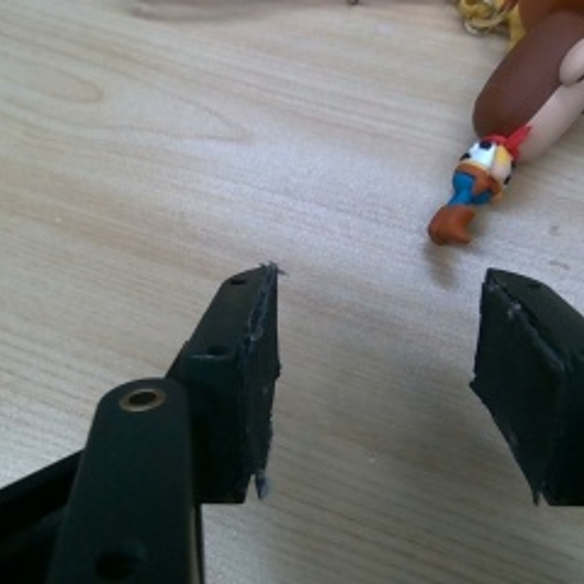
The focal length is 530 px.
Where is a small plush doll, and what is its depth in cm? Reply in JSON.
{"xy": [485, 166], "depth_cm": 12.0}
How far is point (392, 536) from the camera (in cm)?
11.3
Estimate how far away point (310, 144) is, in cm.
14.6
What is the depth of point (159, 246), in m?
0.140
